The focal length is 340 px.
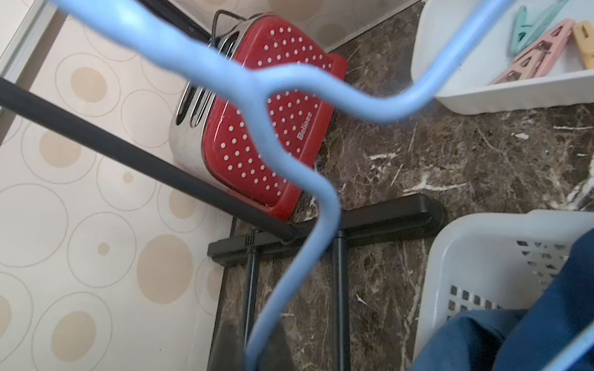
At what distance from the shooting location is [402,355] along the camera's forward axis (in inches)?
15.40

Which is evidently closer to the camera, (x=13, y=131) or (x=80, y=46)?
(x=13, y=131)

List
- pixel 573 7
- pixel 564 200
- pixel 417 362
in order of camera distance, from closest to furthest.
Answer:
pixel 417 362 < pixel 564 200 < pixel 573 7

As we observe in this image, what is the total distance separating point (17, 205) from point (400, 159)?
20.29 inches

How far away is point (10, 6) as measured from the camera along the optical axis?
44.1cm

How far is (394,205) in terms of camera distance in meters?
0.402

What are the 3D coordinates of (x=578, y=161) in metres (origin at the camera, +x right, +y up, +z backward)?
(0.247, 0.023, -0.344)

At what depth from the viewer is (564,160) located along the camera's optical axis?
0.352m

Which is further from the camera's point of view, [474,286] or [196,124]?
[196,124]

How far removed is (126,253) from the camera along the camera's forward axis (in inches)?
21.03

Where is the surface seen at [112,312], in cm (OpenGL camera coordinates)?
(-27.8, -17.7, -50.8)

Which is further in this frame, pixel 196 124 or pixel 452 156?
pixel 196 124

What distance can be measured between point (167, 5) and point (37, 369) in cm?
59.7

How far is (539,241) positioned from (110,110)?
0.577 metres

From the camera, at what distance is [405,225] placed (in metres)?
0.403

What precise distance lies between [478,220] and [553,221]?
1.66 inches

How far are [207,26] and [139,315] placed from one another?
53.4 cm

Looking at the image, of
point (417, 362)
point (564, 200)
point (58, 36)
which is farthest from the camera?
point (58, 36)

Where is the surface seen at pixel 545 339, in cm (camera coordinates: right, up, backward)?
(13.9, -8.0, -23.1)

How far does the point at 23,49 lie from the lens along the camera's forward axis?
0.426m

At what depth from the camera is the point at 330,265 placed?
0.483 m

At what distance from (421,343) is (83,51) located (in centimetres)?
59.9

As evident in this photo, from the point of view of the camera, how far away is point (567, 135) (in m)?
0.356
